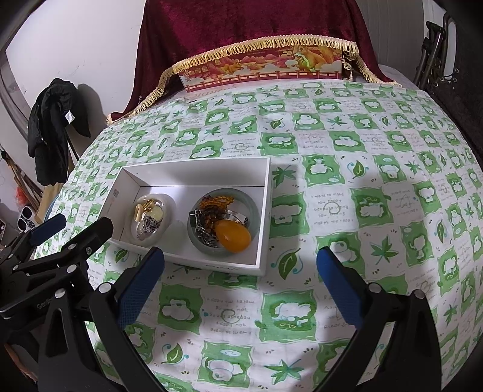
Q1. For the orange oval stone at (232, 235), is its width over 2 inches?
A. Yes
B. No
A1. B.

